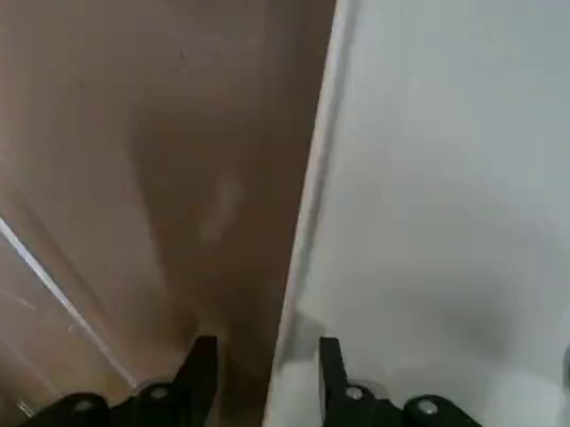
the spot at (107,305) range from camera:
15.7 centimeters.
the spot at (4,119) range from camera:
13.0 centimeters.
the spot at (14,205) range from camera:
14.2 centimeters.
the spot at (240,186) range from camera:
13.8 centimeters.
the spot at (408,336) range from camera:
15.7 centimeters.
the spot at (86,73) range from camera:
12.5 centimeters.
